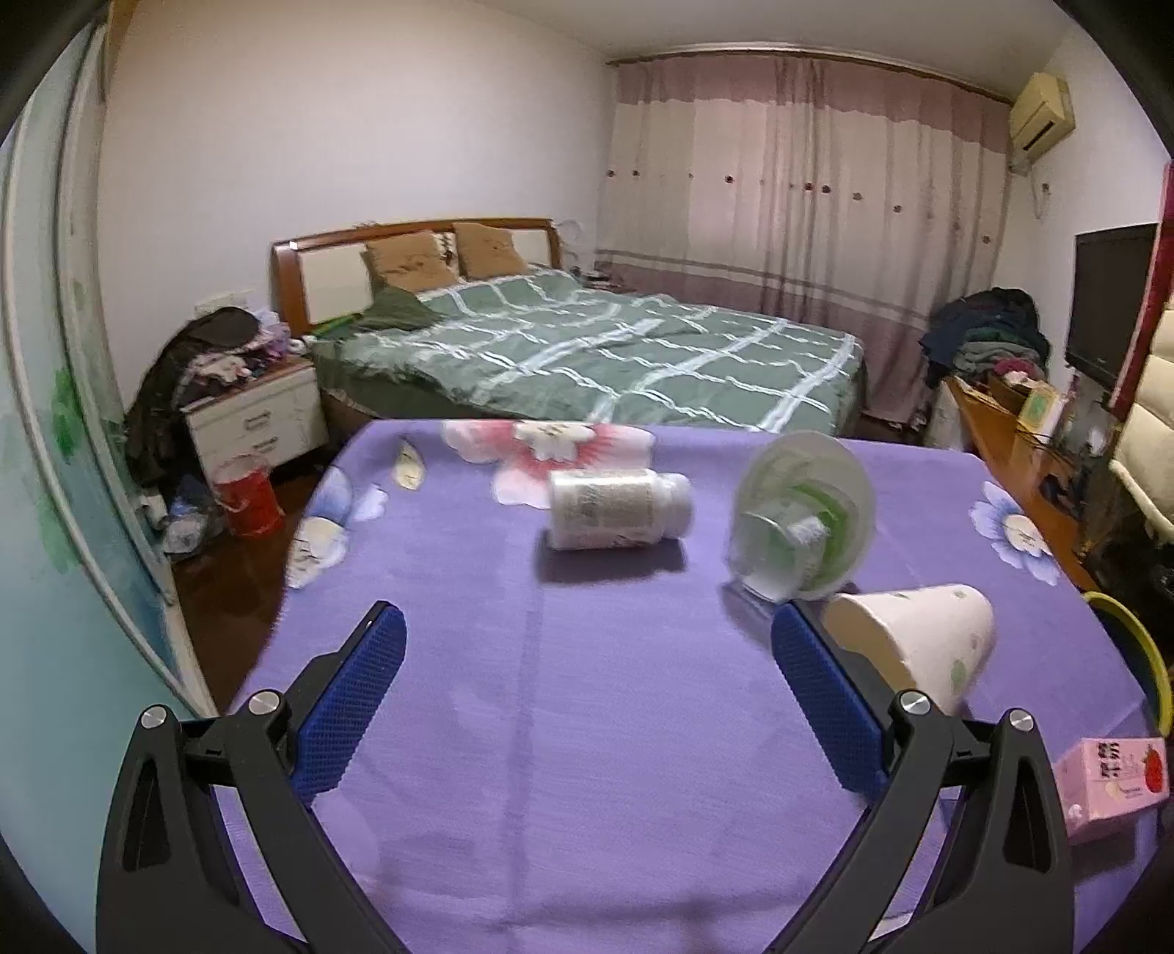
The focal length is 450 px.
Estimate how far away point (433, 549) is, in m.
0.27
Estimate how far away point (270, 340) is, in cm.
145.7
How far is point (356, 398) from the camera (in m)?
1.43
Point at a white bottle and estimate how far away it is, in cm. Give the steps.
Pixel: (621, 508)
Opposite edges: (549, 511), (692, 505)
Size in pixels = sqrt((692 - 549)**2 + (511 - 505)**2) = 143 px
Physical size ~ 8.4 cm
Distance = focal length * physical size / size in pixels = 450 * 8.4 / 143 = 26.4 cm
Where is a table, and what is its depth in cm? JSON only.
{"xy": [456, 734], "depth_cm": 16.3}
